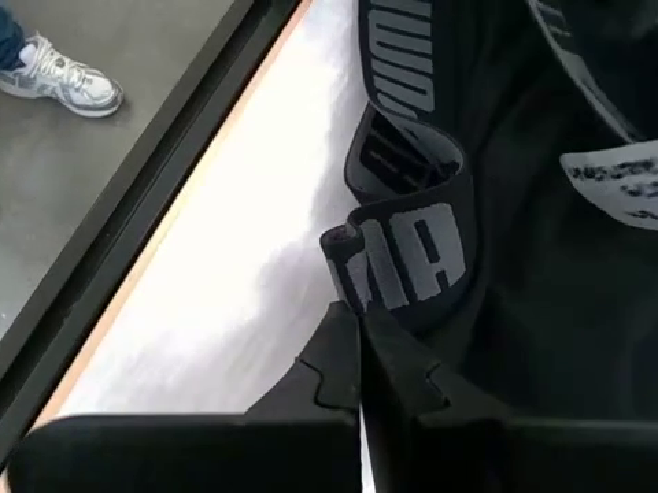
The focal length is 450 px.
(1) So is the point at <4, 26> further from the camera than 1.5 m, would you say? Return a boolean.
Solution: false
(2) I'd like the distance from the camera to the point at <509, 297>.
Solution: 0.151 m
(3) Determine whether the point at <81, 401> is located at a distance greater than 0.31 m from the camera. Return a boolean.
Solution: false
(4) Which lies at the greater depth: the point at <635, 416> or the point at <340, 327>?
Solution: the point at <635, 416>
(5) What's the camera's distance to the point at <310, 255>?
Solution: 0.148 m
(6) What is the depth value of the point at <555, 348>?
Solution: 0.148 m
